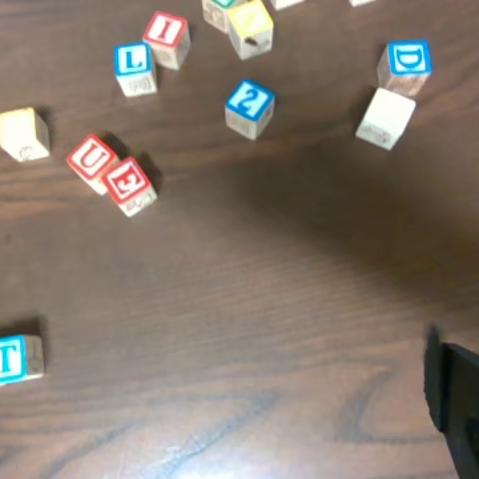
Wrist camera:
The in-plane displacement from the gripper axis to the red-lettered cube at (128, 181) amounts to 6 centimeters to the left and 3 centimeters down.
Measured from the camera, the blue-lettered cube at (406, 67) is 33 centimeters away.
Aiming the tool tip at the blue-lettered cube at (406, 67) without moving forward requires 16 centimeters to the right and 5 centimeters up.
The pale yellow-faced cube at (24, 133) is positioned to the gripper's left.
